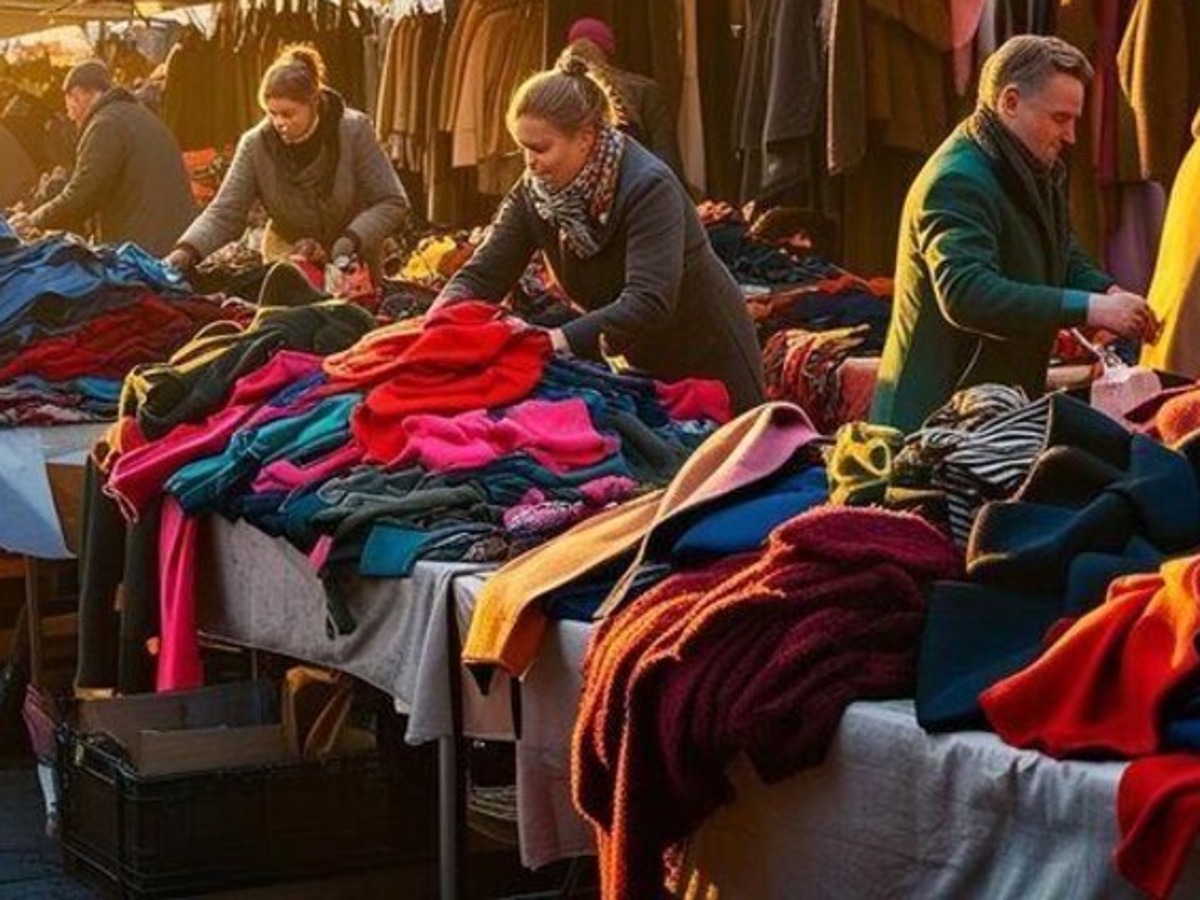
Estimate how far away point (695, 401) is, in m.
7.273
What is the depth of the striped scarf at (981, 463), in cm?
493.0
